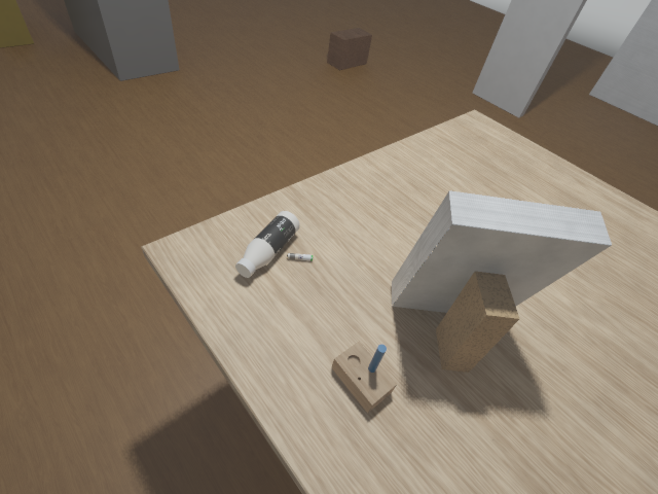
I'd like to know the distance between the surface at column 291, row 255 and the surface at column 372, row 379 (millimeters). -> ~252 millimetres
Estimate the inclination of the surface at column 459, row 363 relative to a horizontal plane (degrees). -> ~90°
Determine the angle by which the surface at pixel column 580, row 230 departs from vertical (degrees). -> ~77°
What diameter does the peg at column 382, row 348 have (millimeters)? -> ~11 millimetres
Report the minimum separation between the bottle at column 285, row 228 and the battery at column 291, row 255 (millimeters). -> ~13 millimetres
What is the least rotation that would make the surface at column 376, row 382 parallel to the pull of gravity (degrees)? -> ~90°
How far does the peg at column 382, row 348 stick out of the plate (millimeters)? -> ~59 millimetres
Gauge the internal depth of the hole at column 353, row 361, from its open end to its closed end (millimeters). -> ~6 millimetres
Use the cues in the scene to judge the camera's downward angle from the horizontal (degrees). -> ~47°
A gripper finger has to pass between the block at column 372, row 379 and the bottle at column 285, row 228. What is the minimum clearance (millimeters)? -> ~189 millimetres
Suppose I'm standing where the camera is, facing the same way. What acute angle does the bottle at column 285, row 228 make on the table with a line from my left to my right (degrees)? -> ~62°
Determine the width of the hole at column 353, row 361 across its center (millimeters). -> ~18 millimetres
